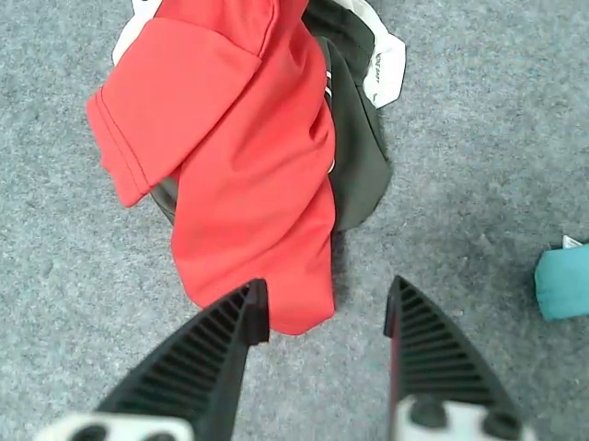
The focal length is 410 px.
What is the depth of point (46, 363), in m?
0.293
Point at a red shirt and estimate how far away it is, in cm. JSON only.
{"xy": [212, 103], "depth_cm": 19.6}
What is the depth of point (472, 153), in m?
0.290
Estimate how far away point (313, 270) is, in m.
0.248
